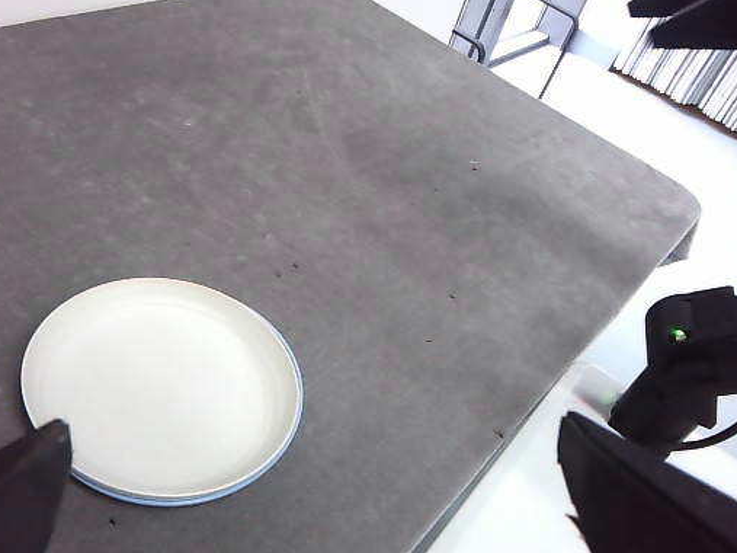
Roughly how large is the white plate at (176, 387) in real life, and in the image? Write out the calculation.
Actual size ≈ 20.8 cm
Edge pixels: (22, 391), (301, 391)
Size in the image = 301 - 22 = 279 px
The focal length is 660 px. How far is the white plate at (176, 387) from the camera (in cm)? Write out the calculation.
Depth = focal length * actual size / size in the image = 660 * 20.8 / 279 = 49.2 cm
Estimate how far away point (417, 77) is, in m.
1.026
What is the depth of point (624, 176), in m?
0.960
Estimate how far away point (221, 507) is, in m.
0.466
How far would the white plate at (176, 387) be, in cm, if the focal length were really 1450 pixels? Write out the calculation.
Depth = focal length * actual size / size in the image = 1450 * 20.8 / 279 = 108.1 cm
